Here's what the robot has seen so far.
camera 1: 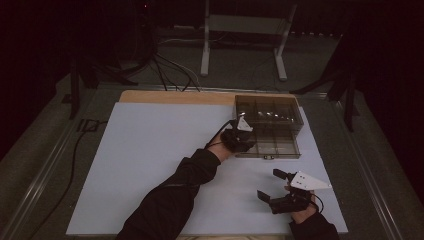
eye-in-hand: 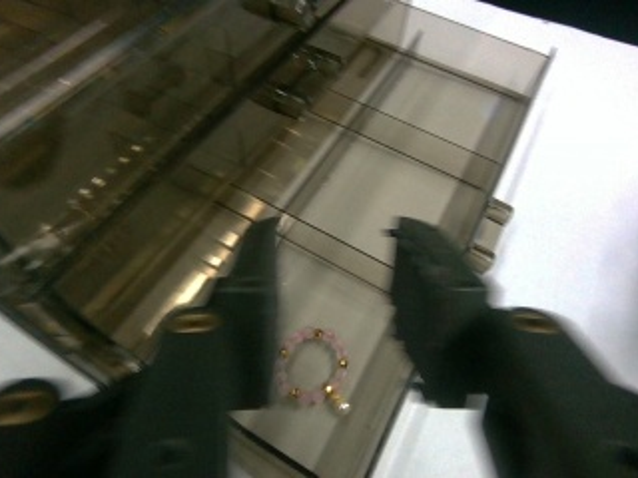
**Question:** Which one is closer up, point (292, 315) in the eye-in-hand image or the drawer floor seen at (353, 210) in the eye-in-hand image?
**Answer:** Point (292, 315) in the eye-in-hand image.

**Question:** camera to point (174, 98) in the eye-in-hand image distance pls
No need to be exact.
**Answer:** Approximately 10 cm.

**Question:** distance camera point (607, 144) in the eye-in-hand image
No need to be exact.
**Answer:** Approximately 22 cm.

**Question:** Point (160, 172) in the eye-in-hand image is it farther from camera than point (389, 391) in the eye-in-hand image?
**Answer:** No.

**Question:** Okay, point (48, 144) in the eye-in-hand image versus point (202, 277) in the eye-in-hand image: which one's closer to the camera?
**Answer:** Point (48, 144) in the eye-in-hand image.

